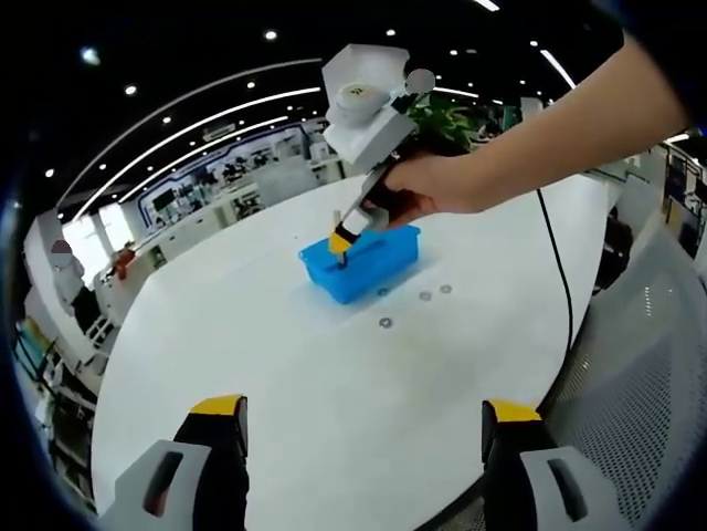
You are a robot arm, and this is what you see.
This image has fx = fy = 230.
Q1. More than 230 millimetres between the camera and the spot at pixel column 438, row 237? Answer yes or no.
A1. yes

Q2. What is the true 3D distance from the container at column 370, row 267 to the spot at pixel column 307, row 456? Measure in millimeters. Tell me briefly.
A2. Approximately 246 millimetres.

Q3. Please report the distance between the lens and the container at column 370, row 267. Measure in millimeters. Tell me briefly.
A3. Depth: 322 millimetres.

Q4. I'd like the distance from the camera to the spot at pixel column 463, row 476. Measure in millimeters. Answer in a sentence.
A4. Its depth is about 126 millimetres.

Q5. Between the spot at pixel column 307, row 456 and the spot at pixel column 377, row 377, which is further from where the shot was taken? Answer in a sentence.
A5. The spot at pixel column 377, row 377 is the farther one.

